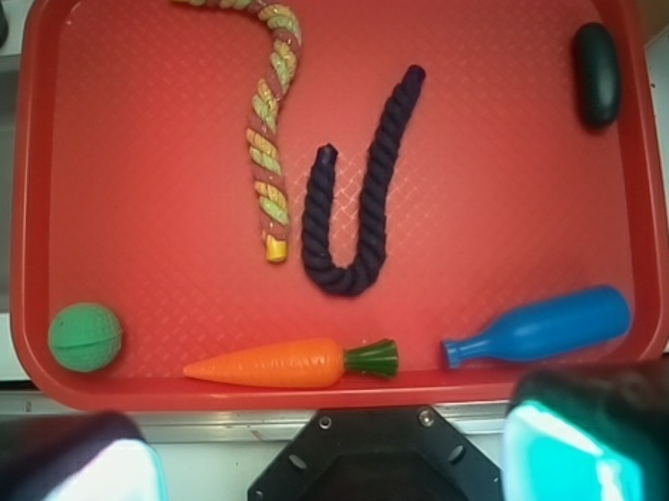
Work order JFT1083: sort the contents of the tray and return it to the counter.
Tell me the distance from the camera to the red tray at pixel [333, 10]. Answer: 322mm
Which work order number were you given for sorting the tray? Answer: The work order number is JFT1083.
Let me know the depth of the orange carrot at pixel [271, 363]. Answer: 274mm
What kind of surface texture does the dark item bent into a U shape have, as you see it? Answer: It has a twisted, rope-like texture.
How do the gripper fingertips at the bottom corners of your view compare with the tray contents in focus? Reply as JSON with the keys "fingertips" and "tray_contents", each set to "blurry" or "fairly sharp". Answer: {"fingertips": "blurry", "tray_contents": "fairly sharp"}
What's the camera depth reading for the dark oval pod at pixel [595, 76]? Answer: 301mm
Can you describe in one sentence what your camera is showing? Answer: A red tray seen from above holds a carrot, a blue bottle, a green ball, a dark oval object and two twisted rope-like items, with parts of a gripper at the bottom edge.
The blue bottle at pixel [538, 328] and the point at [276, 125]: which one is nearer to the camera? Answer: The blue bottle at pixel [538, 328]
